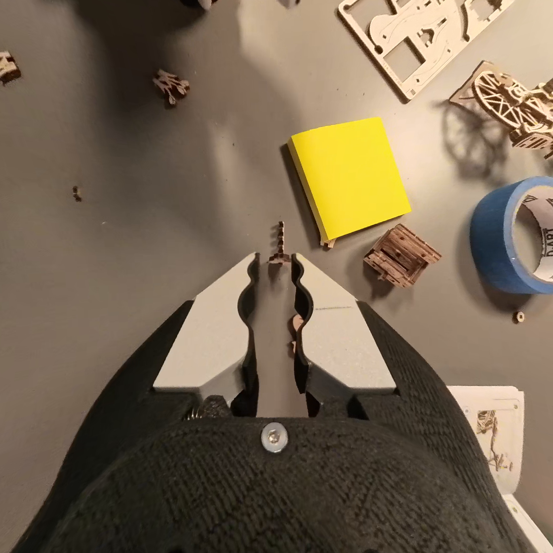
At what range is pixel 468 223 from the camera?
7.97 inches

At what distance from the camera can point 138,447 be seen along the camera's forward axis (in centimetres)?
4.9

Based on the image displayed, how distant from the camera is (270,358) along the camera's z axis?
159mm

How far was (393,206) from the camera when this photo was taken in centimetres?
17.7

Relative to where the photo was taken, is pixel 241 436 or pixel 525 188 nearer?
pixel 241 436

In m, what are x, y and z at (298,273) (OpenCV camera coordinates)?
(0.011, -0.002, 0.120)

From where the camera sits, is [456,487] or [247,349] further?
[247,349]

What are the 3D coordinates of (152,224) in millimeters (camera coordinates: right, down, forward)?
(-78, -33, 145)

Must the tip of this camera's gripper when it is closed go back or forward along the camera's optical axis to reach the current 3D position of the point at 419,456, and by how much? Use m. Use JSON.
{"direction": "back", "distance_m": 0.106}

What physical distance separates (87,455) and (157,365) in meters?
0.02

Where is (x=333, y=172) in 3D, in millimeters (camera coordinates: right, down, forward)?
(40, -74, 166)

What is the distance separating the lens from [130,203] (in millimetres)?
143

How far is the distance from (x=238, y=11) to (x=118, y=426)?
248 mm

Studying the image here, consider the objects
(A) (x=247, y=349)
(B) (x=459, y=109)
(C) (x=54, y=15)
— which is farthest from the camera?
(B) (x=459, y=109)

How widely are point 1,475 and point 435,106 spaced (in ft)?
1.26

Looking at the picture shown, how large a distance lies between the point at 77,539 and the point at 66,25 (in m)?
0.24

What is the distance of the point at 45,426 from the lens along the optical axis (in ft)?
0.42

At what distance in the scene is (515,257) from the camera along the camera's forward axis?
178 mm

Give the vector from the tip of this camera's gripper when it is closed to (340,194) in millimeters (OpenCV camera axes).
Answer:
(46, -45, 13)

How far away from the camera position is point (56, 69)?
5.39 inches

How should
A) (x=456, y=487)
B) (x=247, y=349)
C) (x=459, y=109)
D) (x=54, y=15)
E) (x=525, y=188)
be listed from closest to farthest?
(x=456, y=487) → (x=247, y=349) → (x=54, y=15) → (x=525, y=188) → (x=459, y=109)

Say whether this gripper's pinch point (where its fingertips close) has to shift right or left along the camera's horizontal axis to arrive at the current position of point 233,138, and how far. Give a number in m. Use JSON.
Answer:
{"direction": "left", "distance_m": 0.029}

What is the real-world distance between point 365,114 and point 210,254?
164 millimetres

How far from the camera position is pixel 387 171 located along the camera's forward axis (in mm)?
178

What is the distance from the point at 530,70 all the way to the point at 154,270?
38.9cm

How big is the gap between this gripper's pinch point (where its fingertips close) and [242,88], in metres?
0.12

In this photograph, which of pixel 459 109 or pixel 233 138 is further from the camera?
pixel 459 109
